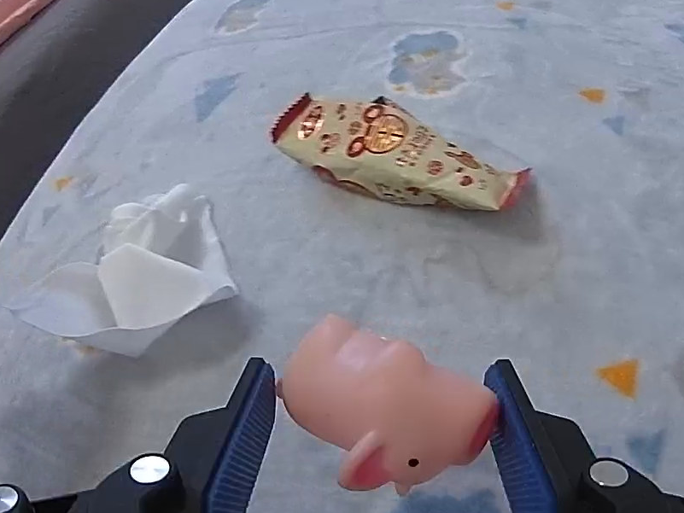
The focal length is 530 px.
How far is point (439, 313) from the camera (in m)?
0.199
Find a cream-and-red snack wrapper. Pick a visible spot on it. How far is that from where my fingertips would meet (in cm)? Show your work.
Where the fingertips would meet: pixel (385, 384), depth ≈ 12.9 cm
Cream-and-red snack wrapper: pixel (396, 164), depth ≈ 22.4 cm
Ahead = object depth - fingertip depth = 22.4 - 12.9 = 9.5 cm
Right of the fingertips ≈ 0.6 cm
Down from the fingertips ≈ -6.9 cm
Straight-line distance = sqrt(ahead^2 + right^2 + down^2) = sqrt(9.5^2 + 0.6^2 + (-6.9)^2) = 11.8 cm
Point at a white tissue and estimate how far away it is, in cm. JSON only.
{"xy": [138, 273], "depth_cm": 19.9}
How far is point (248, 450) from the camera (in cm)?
9.5
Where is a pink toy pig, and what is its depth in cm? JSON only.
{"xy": [387, 411], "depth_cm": 10.3}
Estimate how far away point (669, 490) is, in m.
0.136
